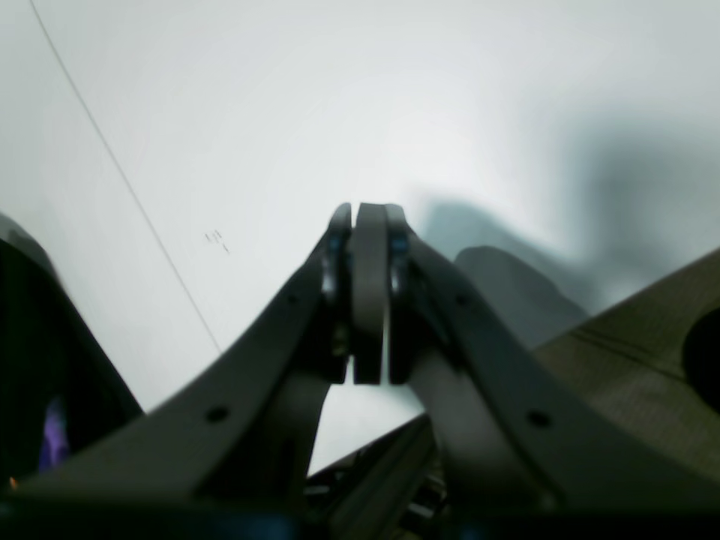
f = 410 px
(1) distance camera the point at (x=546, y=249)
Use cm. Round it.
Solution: 14
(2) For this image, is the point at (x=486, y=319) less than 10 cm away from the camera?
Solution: yes
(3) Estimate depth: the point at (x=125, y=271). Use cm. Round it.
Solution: 24
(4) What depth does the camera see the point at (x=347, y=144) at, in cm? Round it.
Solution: 18
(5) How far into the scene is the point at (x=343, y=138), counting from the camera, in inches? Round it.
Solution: 7
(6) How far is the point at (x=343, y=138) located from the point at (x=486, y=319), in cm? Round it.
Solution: 12
